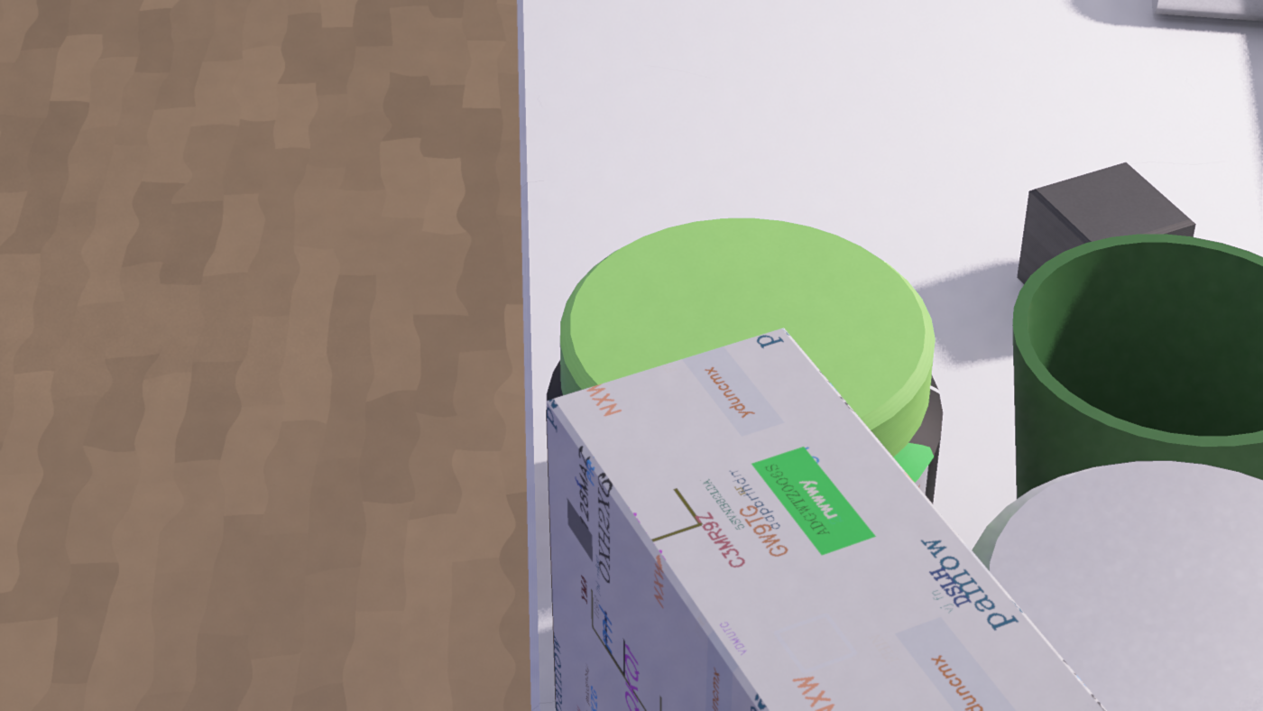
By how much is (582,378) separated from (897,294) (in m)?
0.06

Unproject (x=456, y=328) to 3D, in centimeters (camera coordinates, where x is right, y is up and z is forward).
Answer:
(-13.6, 2.1, 174.6)

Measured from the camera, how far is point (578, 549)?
319 millimetres

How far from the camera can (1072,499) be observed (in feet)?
1.26

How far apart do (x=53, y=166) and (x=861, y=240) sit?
1412mm

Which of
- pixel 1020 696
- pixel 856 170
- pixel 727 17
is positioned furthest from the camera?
pixel 727 17

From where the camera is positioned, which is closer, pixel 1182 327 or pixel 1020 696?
pixel 1020 696

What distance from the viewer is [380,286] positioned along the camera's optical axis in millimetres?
1787

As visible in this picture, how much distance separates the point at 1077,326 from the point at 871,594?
0.22m

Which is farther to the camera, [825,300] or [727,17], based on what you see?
[727,17]

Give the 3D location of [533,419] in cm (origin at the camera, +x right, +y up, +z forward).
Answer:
(-2.5, -1.6, 56.6)

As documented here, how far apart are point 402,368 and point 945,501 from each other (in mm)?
1193

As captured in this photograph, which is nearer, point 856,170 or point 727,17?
point 856,170

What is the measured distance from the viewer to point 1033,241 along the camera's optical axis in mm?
596

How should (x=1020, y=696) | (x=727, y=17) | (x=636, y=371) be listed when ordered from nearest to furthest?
(x=1020, y=696), (x=636, y=371), (x=727, y=17)

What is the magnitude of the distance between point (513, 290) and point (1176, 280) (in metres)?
1.31

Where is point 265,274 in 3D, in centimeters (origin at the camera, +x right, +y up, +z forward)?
(-29.2, 6.4, 179.9)

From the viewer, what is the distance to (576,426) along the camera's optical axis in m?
0.31

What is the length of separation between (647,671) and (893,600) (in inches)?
1.58

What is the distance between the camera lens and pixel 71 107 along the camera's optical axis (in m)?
1.99

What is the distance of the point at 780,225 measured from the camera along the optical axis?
446mm

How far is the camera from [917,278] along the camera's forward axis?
2.005 feet

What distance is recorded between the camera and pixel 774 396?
31.3 centimetres
